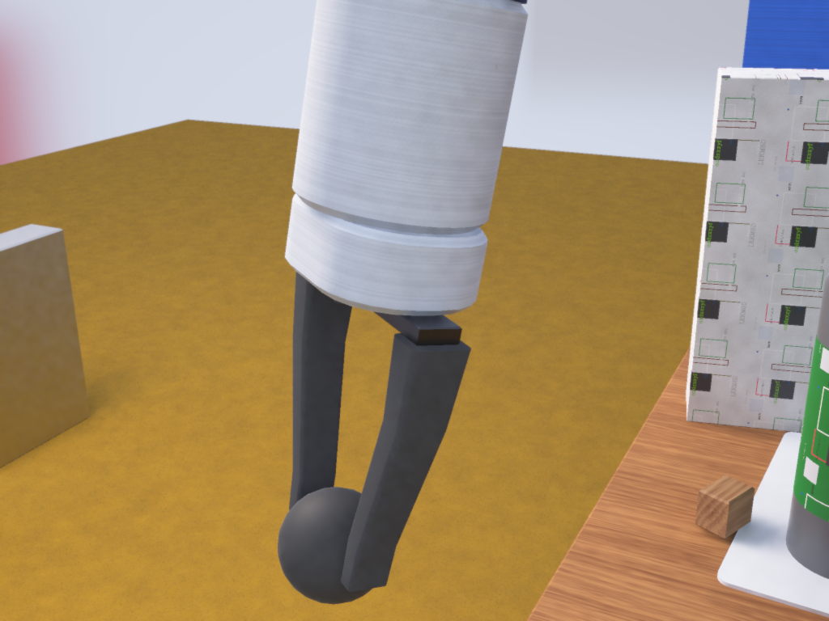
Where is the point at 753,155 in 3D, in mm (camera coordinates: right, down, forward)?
(257, -117, 731)

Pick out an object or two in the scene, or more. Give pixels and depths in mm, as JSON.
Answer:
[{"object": "block", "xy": [724, 506], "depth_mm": 645}]

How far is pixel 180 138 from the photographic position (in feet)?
19.13

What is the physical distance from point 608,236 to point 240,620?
2534mm

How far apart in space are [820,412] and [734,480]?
9.9cm

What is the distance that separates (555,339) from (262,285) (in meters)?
1.06

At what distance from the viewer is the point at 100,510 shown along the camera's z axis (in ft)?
6.56

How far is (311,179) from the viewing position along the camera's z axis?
0.30 meters

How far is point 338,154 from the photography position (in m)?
0.29

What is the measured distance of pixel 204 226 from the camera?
401.5 cm

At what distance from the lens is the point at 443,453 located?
7.248 feet

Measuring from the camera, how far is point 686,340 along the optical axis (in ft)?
9.23

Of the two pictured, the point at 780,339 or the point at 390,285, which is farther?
the point at 780,339

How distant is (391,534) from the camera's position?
1.082ft

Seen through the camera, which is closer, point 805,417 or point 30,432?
point 805,417

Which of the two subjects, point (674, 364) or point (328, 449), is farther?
point (674, 364)

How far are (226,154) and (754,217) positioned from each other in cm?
487.0

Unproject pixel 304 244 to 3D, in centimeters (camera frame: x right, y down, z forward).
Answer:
(-3.6, -2.2, 31.5)
